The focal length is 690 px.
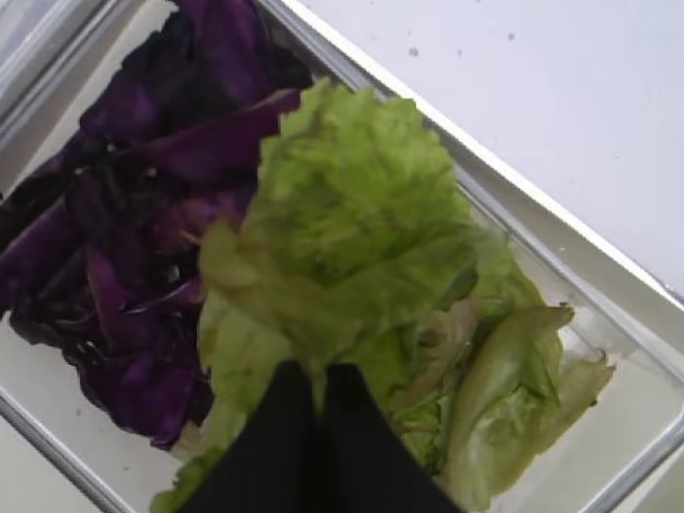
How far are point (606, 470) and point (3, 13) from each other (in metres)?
0.256

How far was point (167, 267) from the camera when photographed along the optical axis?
219 millimetres

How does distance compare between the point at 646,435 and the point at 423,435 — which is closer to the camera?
the point at 423,435

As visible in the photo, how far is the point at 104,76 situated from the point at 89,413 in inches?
4.63

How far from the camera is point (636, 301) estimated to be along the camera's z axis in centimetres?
22.7

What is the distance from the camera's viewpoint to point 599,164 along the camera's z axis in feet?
0.766

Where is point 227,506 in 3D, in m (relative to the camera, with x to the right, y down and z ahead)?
(-0.012, 0.027, 0.076)

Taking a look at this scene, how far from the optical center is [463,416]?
210mm

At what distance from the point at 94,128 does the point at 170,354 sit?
0.247 feet

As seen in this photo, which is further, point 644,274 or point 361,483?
point 644,274

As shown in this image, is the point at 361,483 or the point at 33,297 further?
the point at 33,297

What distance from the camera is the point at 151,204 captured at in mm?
220

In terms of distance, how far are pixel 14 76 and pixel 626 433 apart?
0.239 metres

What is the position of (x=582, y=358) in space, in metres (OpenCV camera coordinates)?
(0.078, 0.033, 0.231)

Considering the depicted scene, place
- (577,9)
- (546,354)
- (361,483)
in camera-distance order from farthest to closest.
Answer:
(577,9) → (546,354) → (361,483)

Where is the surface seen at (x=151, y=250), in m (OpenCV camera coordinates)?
(-0.060, -0.002, 0.219)

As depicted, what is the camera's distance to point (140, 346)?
22.4 cm

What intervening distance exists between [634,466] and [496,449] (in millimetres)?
61

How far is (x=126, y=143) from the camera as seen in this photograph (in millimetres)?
210

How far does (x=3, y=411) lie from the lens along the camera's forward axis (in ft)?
0.805

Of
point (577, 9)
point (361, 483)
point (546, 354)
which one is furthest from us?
point (577, 9)

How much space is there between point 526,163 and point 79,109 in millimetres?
153

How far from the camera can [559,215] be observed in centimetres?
23.0
